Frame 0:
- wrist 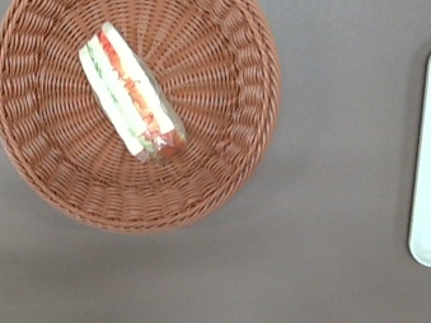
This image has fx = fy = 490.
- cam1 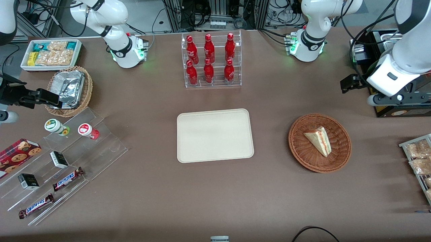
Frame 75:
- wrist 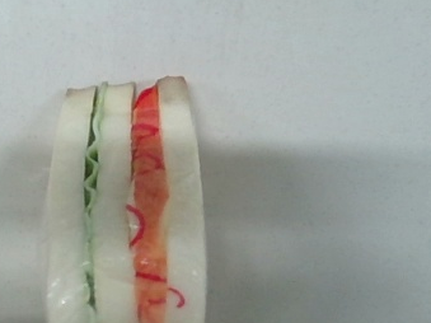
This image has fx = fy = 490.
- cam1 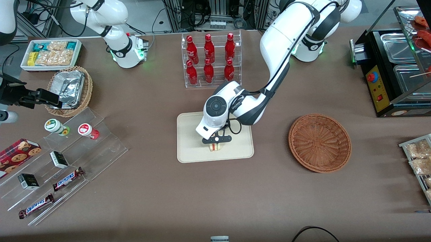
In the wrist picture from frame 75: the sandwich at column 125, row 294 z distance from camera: 5.0 in.
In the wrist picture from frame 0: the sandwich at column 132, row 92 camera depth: 18.1 in.
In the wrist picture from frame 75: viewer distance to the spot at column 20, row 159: 7.4 in.
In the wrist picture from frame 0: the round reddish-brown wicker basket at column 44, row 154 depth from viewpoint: 21.1 in.
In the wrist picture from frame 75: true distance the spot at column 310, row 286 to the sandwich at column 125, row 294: 4.6 in.
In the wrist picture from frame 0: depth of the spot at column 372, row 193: 23.7 in.
